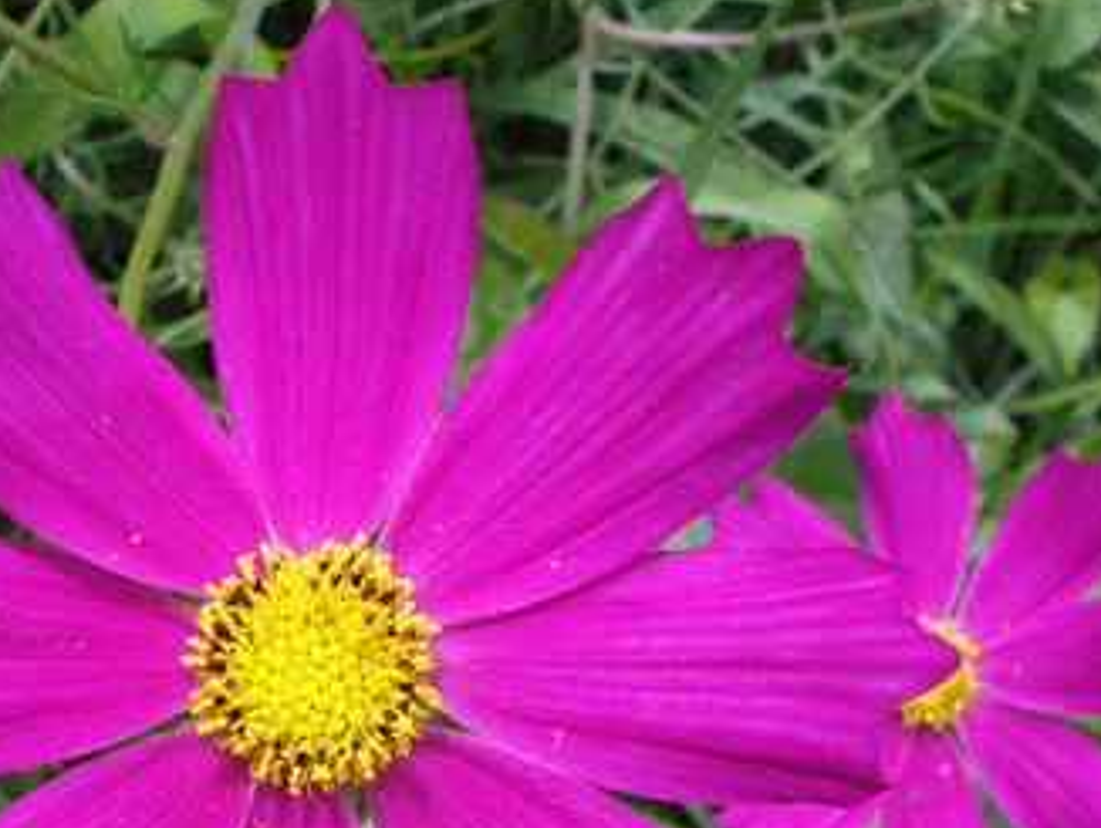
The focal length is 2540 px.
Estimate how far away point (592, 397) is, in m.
0.161
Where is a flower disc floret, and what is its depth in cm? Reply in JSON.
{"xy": [312, 667], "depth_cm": 16.6}
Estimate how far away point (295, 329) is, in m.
0.165
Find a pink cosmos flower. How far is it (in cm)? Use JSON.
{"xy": [315, 670], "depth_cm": 16.6}
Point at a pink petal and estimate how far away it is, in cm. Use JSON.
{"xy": [336, 272], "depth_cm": 16.2}
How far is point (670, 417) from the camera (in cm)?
16.0
